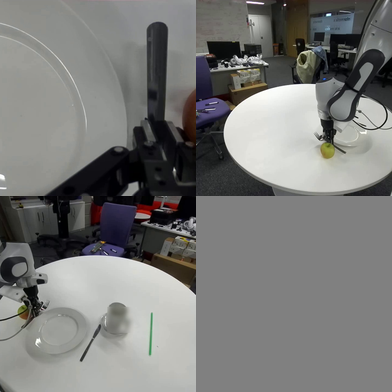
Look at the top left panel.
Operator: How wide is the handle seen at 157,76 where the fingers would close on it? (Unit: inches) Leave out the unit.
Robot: 0.6
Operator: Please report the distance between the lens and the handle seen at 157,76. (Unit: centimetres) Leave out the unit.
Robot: 16.5
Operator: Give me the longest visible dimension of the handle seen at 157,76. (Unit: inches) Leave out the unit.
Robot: 3.0
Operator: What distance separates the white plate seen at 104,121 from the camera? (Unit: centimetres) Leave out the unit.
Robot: 19.6
